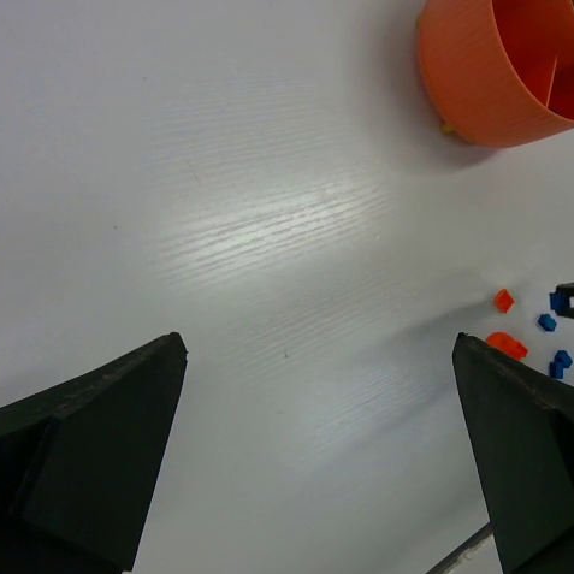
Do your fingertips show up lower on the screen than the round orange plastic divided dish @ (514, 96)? yes
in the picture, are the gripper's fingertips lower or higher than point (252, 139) lower
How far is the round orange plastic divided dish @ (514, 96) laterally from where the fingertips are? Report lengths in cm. right 12.8 centimeters
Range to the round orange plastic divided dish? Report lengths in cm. ~31.6 centimeters
